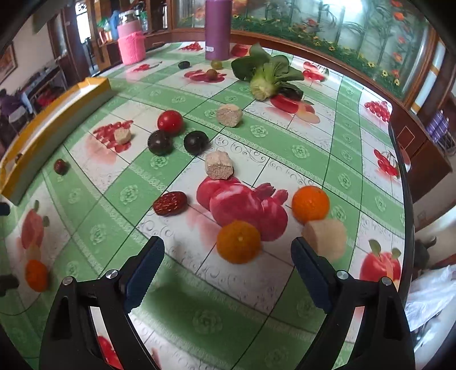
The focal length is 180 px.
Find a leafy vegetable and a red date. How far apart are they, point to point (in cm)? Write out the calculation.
Leafy vegetable: at (266, 74), depth ≈ 23.0 cm
Red date: at (170, 203), depth ≈ 13.8 cm
Offset across the image ≈ 22.4 cm
Depth offset = 23.0 - 13.8 = 9.2 cm
Straight-line distance = sqrt(offset across the image^2 + depth offset^2) = sqrt(22.4^2 + 9.2^2) = 24.2 cm
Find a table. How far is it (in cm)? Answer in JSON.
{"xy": [370, 176], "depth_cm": 18.6}
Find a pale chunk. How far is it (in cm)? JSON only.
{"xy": [326, 238], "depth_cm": 10.9}
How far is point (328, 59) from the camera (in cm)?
67.2
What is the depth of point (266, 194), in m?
0.163
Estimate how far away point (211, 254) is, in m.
0.133
